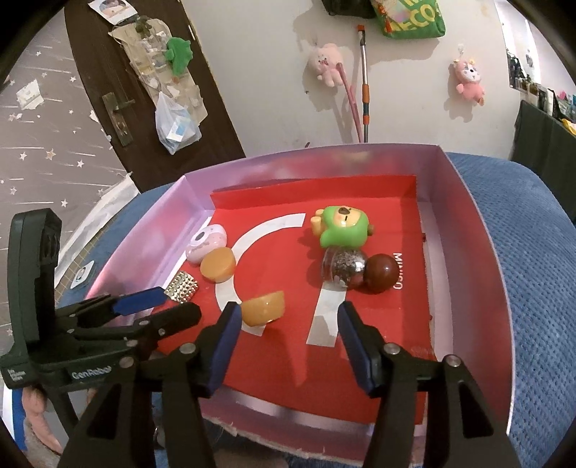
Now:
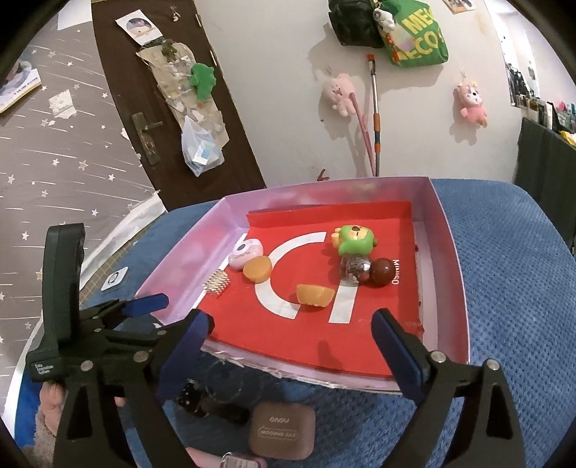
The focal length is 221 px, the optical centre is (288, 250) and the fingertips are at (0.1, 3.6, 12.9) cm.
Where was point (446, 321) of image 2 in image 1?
[468, 345]
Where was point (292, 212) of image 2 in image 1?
[264, 189]
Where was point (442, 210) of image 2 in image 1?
[464, 186]
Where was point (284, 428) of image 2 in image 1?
out of view
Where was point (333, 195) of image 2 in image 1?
[315, 167]
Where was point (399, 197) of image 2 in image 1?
[401, 169]
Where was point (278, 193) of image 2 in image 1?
[248, 165]
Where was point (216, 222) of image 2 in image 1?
[177, 204]
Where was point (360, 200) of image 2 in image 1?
[350, 173]
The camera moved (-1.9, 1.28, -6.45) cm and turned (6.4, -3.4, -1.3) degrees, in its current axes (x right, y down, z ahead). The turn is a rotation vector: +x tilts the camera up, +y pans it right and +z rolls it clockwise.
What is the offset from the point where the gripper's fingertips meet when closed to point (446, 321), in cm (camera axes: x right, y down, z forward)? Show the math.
Same point in image 1: (468, 345)
Lens distortion: too large to triangulate
Estimated depth ≈ 12.8 cm
Right of the camera ≈ 11.8 cm
Down from the camera ≈ 5.4 cm
Offset = (right, down, depth) - fingertips = (11.8, 5.4, 12.8) - (0.1, 3.6, 12.9) = (11.7, 1.8, -0.1) cm
If I closed now, would that point be between the fingertips? no
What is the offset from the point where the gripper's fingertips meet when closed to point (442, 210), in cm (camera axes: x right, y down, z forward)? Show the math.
Same point in image 1: (464, 186)
Lens distortion: too large to triangulate
Estimated depth ≈ 16.1 cm
Right of the camera ≈ 13.8 cm
Down from the camera ≈ -3.6 cm
Offset = (right, down, depth) - fingertips = (13.8, -3.6, 16.1) - (0.1, 3.6, 12.9) = (13.7, -7.2, 3.2) cm
If I closed now, would that point be between the fingertips? no
